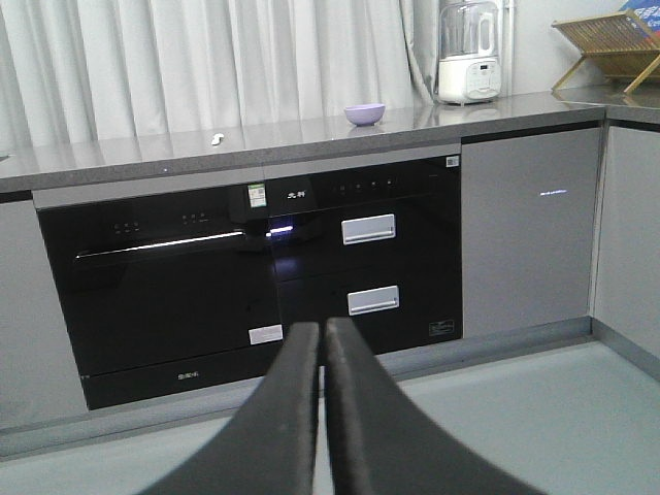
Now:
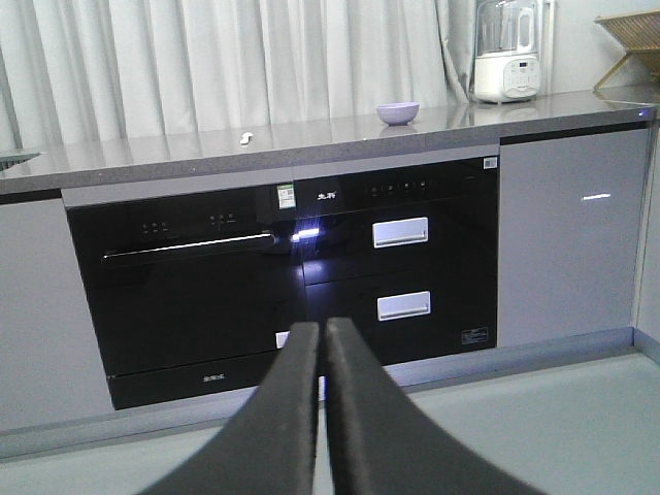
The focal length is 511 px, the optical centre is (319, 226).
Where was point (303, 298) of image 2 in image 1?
[277, 295]
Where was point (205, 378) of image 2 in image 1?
[180, 376]
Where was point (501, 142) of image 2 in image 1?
[462, 142]
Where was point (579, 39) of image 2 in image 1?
[537, 43]
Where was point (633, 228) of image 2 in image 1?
[588, 222]
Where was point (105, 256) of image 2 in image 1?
[78, 256]
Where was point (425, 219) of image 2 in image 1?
[392, 216]
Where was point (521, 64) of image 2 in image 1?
[482, 67]
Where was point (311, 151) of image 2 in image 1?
[281, 151]
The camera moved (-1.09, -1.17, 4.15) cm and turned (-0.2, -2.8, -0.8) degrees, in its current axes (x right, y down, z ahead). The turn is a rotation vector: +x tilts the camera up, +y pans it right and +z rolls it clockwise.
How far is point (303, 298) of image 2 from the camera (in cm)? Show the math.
Match in image 1: (277, 295)
Lens distortion: small
Without the rotation = (277, 295) rotated by (0.2, 2.8, 0.8) degrees = (301, 293)
Shift in y = 293 − 298 = -5 px, too small to triangulate
Depth by eye ≈ 147.8 cm
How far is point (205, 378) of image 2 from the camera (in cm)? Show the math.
Match in image 1: (180, 376)
Lens distortion: small
Without the rotation = (180, 376) rotated by (0.2, 2.8, 0.8) degrees = (205, 371)
Shift in y = 371 − 378 = -7 px, too small to triangulate
Depth by eye ≈ 150.6 cm
